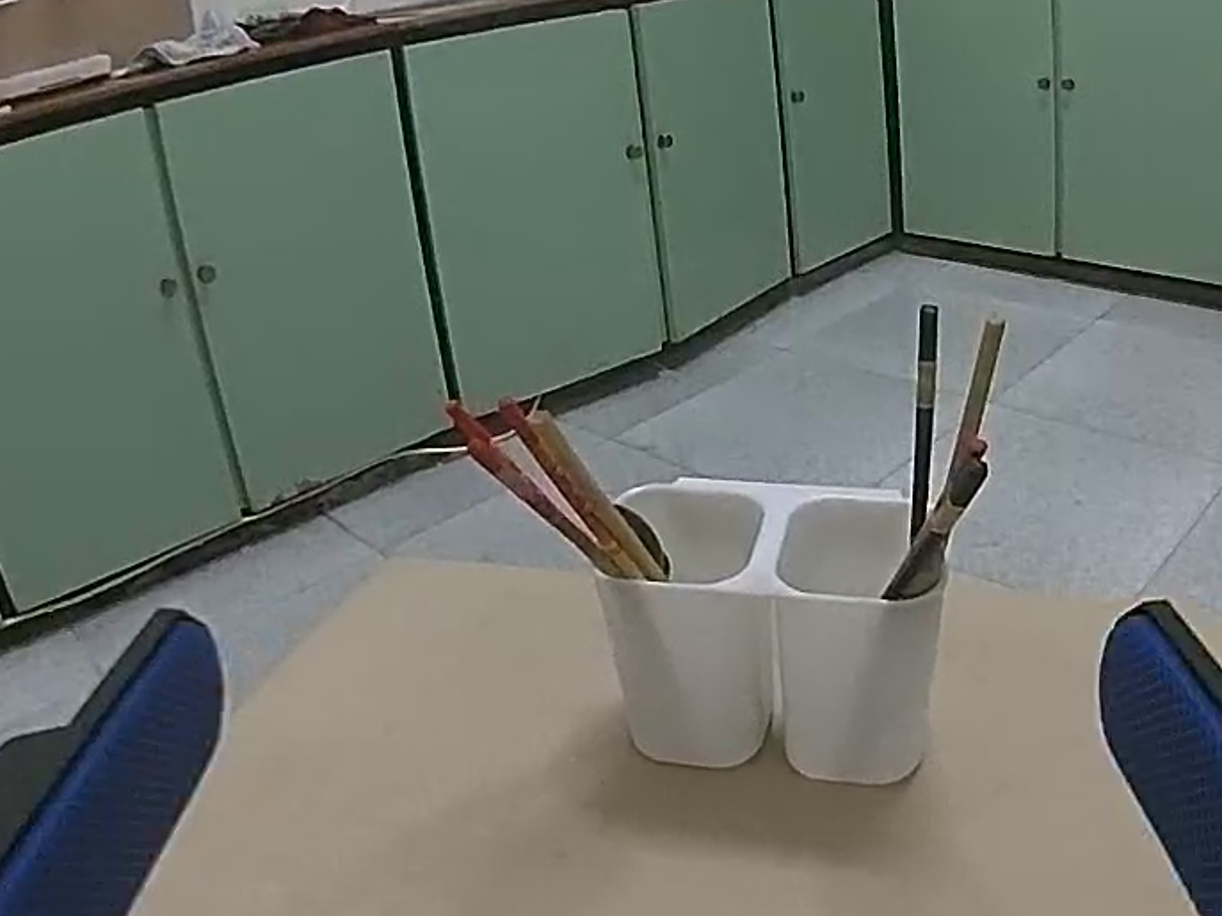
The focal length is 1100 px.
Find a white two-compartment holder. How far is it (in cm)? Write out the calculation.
Position in the image: (762, 626)
Edges: (603, 609), (937, 644)
Span in the image = sqrt((937 - 603)^2 + (644 - 609)^2) = 336 px
Real span: about 13.8 cm
Depth = focal length * real span / span in the image = 1100 * 13.8 / 336 = 45.2 cm
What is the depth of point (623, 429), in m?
1.957
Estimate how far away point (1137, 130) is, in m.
2.197
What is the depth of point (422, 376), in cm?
183.2
